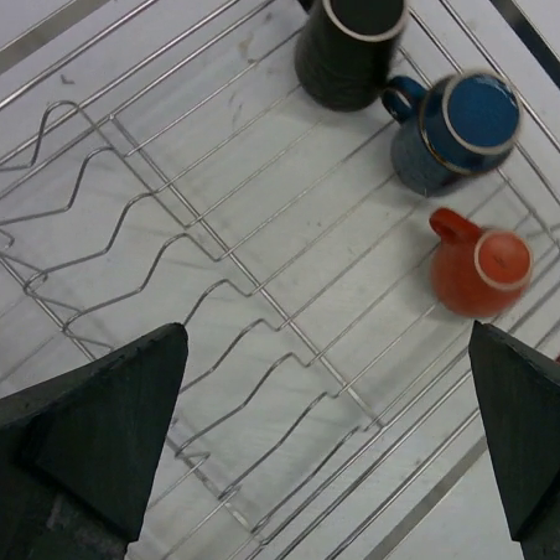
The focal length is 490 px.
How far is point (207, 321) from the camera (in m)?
0.336
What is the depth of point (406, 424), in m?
0.359
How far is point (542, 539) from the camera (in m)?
0.099
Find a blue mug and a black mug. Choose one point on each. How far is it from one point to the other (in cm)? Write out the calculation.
Blue mug: pixel (459, 125), depth ≈ 26.8 cm
Black mug: pixel (348, 41), depth ≈ 26.3 cm
Gap across the image ≈ 7.6 cm
Depth gap = 26.8 - 26.3 = 0.5 cm
Distance = √(gap across the image² + depth gap²) = √(7.6² + 0.5²) = 7.6 cm
